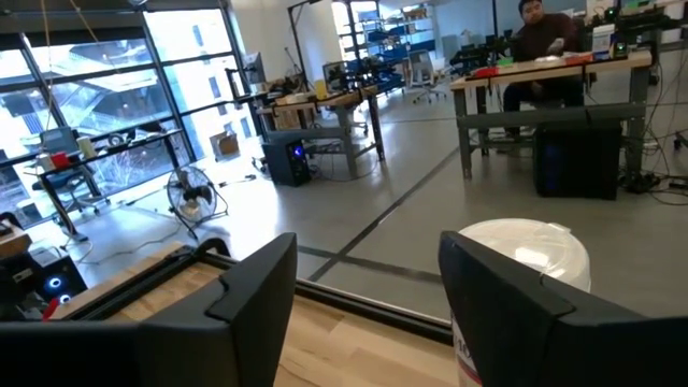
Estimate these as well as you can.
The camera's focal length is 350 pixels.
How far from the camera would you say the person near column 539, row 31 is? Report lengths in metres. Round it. about 2.61 metres
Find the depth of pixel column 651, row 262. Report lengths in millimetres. about 1659 millimetres
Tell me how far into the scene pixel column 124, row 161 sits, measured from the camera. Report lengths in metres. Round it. about 4.41 metres
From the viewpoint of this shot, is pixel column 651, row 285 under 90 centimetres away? no
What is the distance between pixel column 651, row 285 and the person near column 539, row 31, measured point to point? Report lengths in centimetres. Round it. about 196 centimetres
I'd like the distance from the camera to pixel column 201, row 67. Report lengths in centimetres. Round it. about 507 centimetres
